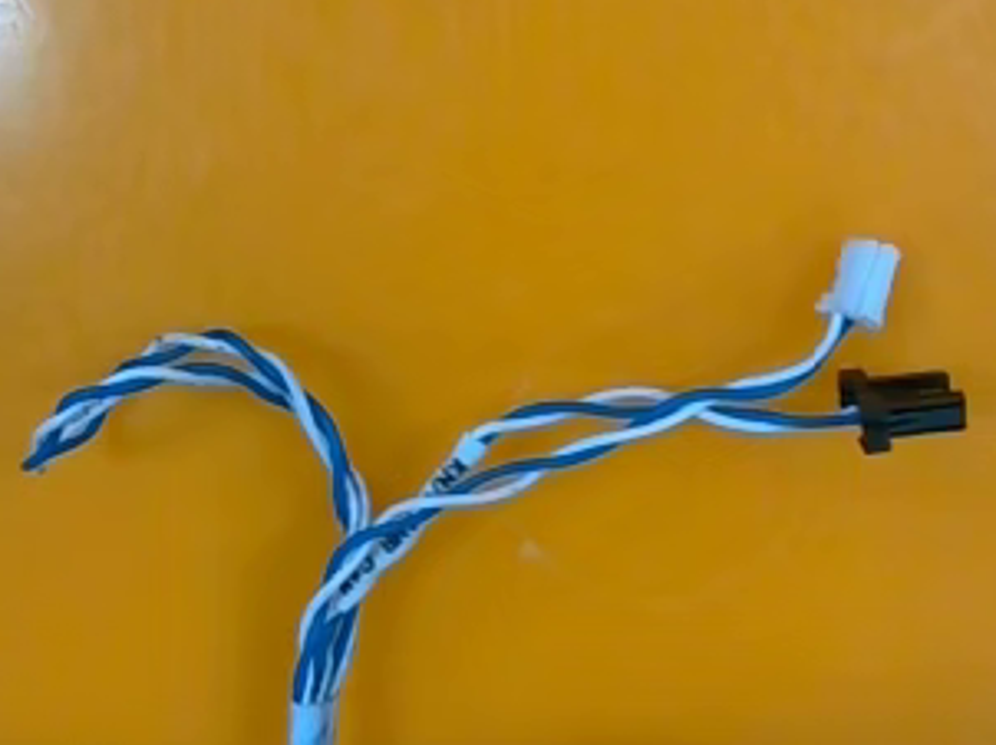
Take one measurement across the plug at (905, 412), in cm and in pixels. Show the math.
True span: about 1.1 cm
Endpoints: (855, 412), (964, 412)
Apparent span = 964 - 855 = 109 px
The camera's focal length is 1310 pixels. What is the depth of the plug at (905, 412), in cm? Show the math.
Depth = focal length * true span / apparent span = 1310 * 1.1 / 109 = 13.2 cm
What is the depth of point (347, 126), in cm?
13.3
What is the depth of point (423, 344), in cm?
13.6
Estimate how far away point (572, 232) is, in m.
0.133
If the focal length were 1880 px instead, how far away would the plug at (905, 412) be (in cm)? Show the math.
Depth = focal length * true span / apparent span = 1880 * 1.1 / 109 = 19.0 cm
